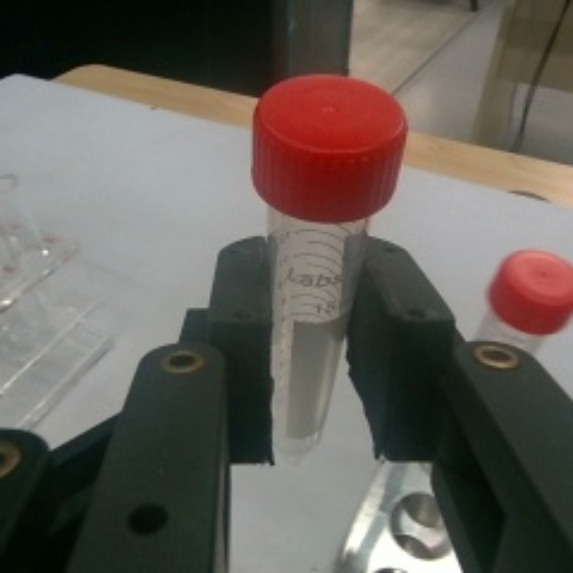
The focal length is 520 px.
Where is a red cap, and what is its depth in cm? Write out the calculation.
Position in the image: (330, 120)
Opposite edges: (330, 77), (330, 220)
Size in the image = 220 - 77 = 143 px
Actual size ~ 1.8 cm
Depth = focal length * actual size / size in the image = 520 * 1.8 / 143 = 6.5 cm
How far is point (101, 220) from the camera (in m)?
0.376
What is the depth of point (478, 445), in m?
0.063
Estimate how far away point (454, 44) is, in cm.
263.4
